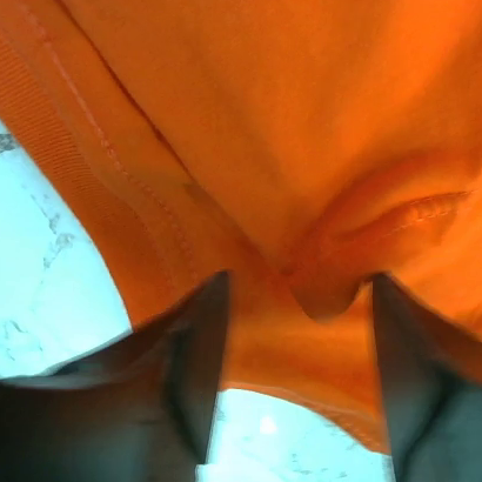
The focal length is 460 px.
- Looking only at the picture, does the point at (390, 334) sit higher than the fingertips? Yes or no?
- No
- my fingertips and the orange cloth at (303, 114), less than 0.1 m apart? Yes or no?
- Yes
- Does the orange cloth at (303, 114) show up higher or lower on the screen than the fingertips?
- Higher
